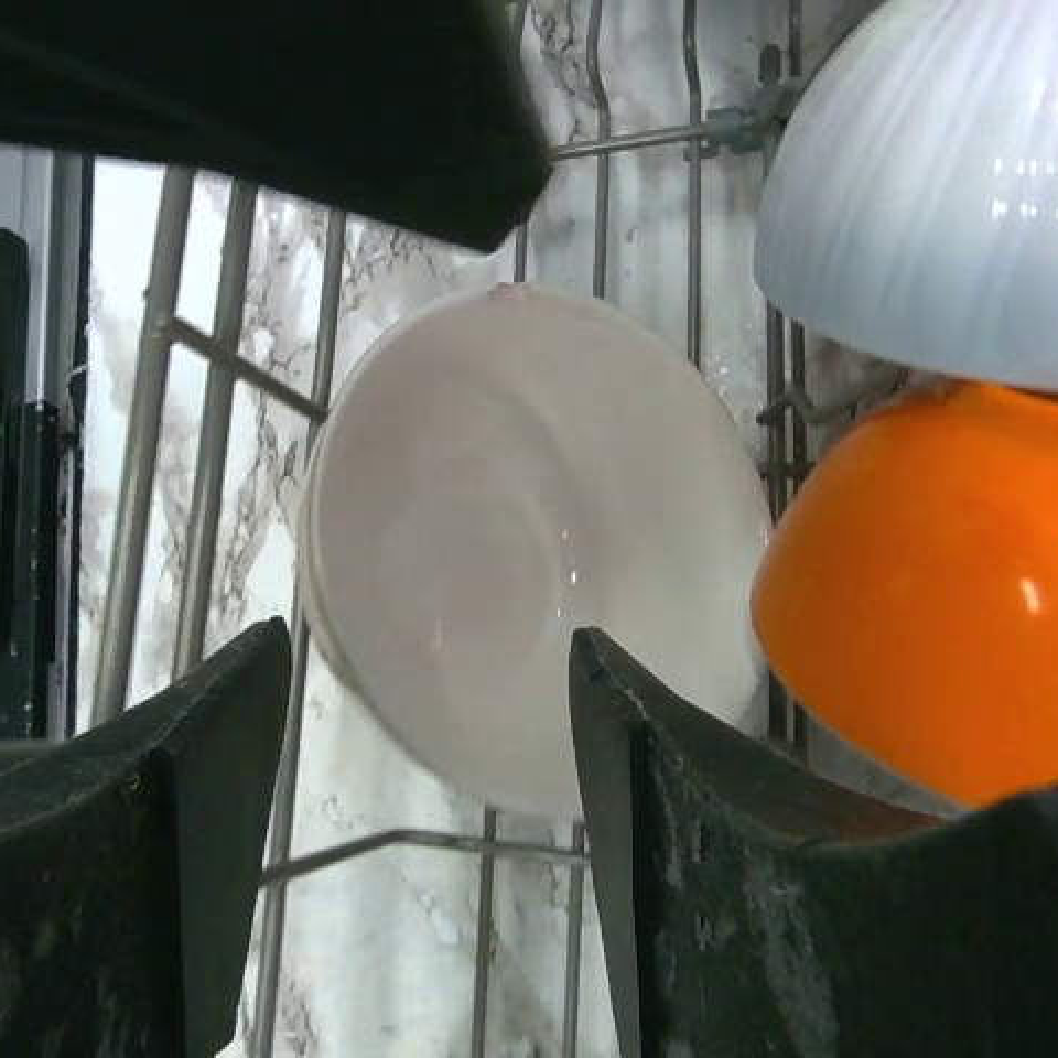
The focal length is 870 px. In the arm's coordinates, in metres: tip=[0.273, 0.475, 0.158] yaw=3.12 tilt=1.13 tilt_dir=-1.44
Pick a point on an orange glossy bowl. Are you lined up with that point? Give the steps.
Orange glossy bowl: at (953, 600)
Where the gripper would land if lowered straight down: (581, 692)
Offset right in the image ≈ 0.085 m
Offset up in the image ≈ 0.005 m
Image right, in the arm's axes = (cos(yaw), sin(yaw)) = (cos(3.12), sin(3.12)) = (-1.000, 0.022)
Image up, in the arm's axes = (-sin(yaw), cos(yaw)) = (-0.022, -1.000)
Move = offset right · image right + offset up · image up = 0.085 · (-1.000, 0.022) + 0.005 · (-0.022, -1.000) = (-0.085, -0.003) m
Target = tip + move = (0.273, 0.475) + (-0.085, -0.003) = (0.188, 0.472) m
Distance to move = √((-0.085)² + (-0.003)²) = 0.085 m
Lined up (within 0.02 m)? 0.085 ≥ 0.02, so no
